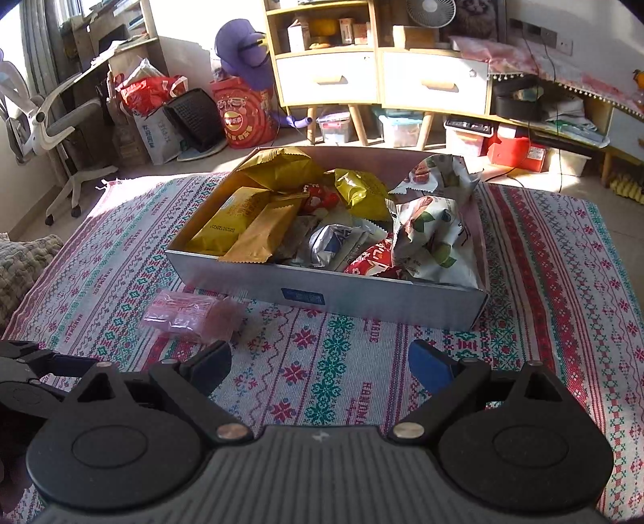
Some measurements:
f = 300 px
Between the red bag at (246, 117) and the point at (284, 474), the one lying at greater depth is the red bag at (246, 117).
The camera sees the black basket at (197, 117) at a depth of 120.5 cm.
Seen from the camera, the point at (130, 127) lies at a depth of 122.9 cm.
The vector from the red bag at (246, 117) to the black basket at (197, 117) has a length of 27.6 cm.
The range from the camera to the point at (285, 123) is 115.8 cm.
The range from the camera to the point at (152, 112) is 111.8 cm.
